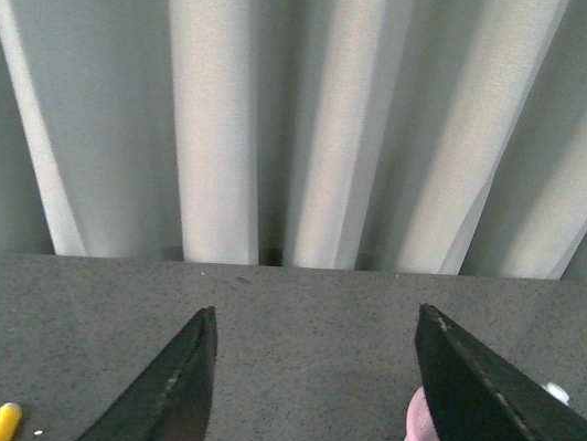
From this vantage point, how far off is the spot at pixel (181, 259) in centimeters? A rough figure will do. Answer in JSON. Answer: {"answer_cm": 54}
From this vantage point, how far off is the spot at pixel (278, 44) in centimeters? A rough figure will do. Answer in JSON. Answer: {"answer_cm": 40}
From this vantage point, how far off is the spot at pixel (81, 69) in centimeters? A rough figure will do. Answer in JSON. Answer: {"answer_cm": 37}
From this vantage point, how far off is the spot at pixel (32, 203) in centimeters? A rough figure will do. Answer in JSON. Answer: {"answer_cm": 48}
From this vantage point, how far off is the spot at pixel (583, 230) in centimeters? A rough figure will do. Answer in JSON. Answer: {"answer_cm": 50}
From this vantage point, how far off is the spot at pixel (164, 326) in centimeters? A rough figure will do. Answer in JSON. Answer: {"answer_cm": 41}
